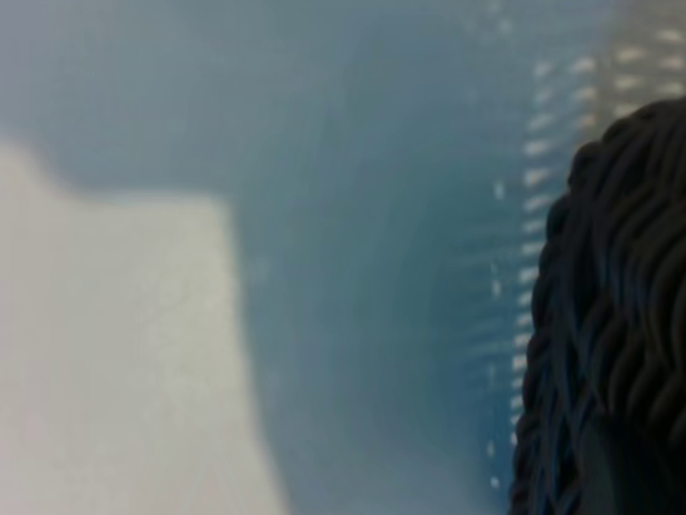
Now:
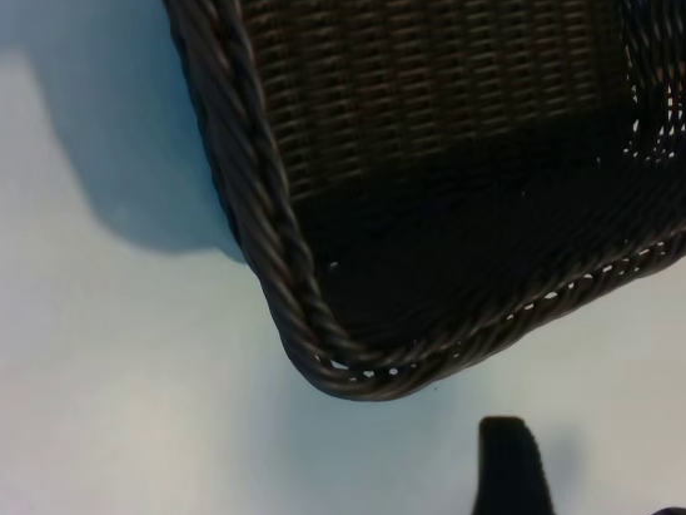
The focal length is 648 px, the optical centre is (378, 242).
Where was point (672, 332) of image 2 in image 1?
out of view
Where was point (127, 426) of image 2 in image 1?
out of view
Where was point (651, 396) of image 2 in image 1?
out of view
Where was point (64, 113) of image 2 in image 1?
[276, 405]
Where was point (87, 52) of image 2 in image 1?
[325, 324]
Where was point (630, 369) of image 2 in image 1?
out of view
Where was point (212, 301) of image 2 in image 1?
out of view
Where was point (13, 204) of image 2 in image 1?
out of view
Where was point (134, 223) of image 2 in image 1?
out of view
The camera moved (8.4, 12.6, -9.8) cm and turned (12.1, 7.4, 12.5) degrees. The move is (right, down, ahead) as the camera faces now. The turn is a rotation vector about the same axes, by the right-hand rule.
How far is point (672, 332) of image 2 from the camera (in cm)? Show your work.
In image 1: out of view, so can't triangulate
Estimated depth ~ 41.9 cm
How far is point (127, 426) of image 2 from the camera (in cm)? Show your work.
In image 1: out of view, so can't triangulate
Estimated depth ~ 26.8 cm
